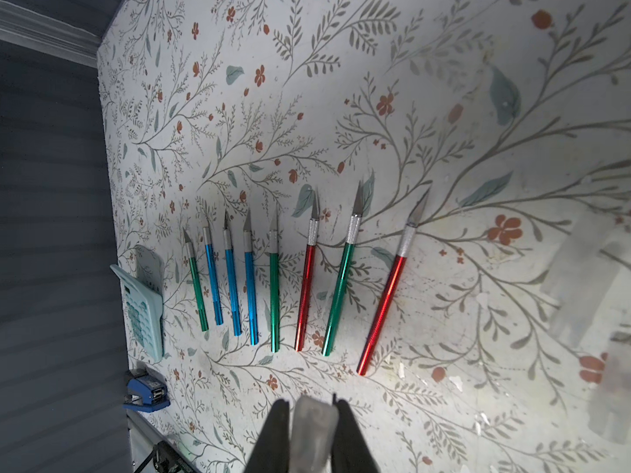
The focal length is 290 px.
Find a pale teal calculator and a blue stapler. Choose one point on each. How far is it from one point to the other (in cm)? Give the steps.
Pale teal calculator: pixel (143, 301), depth ≈ 46.1 cm
Blue stapler: pixel (146, 398), depth ≈ 49.5 cm
Difference in the image plane ≈ 16.0 cm
Depth difference = 49.5 - 46.1 = 3.4 cm
Total distance = √(difference in the image plane² + depth difference²) = √(16.0² + 3.4²) = 16.4 cm
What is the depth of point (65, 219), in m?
0.592
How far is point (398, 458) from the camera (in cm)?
21.5
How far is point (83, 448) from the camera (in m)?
0.622
